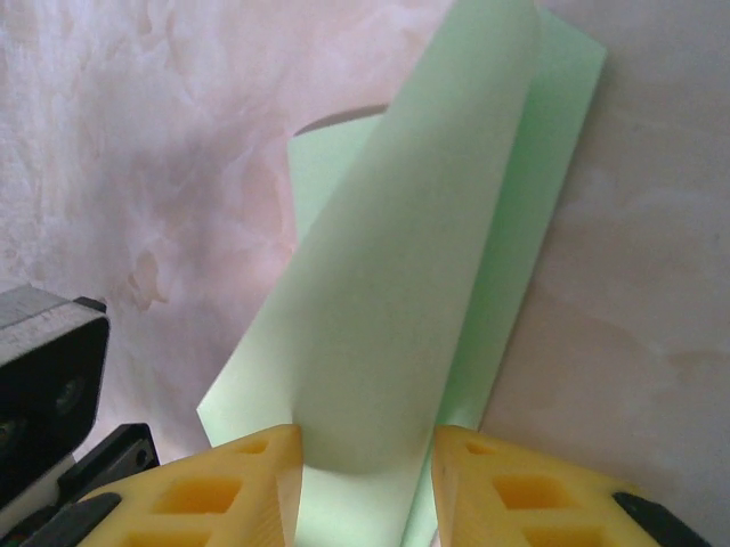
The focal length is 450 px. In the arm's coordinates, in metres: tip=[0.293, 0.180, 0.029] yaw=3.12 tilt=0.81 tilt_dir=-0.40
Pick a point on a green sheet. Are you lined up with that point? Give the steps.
Green sheet: pixel (348, 348)
Where the gripper would land if it went straight down: (368, 447)
Offset right in the picture ≈ -0.001 m
Offset up in the picture ≈ 0.022 m
Picture right, in the arm's axes = (cos(yaw), sin(yaw)) = (cos(3.12), sin(3.12)) = (-1.000, 0.022)
Picture up, in the arm's axes = (-sin(yaw), cos(yaw)) = (-0.022, -1.000)
Move = offset right × picture right + offset up × picture up = -0.001 × (-1.000, 0.022) + 0.022 × (-0.022, -1.000) = (0.001, -0.022) m
Target = tip + move = (0.293, 0.180) + (0.001, -0.022) = (0.294, 0.158) m
Distance to move = √(0.001² + (-0.022)²) = 0.022 m
Lined up (within 0.02 m)? 0.022 ≥ 0.02, so no
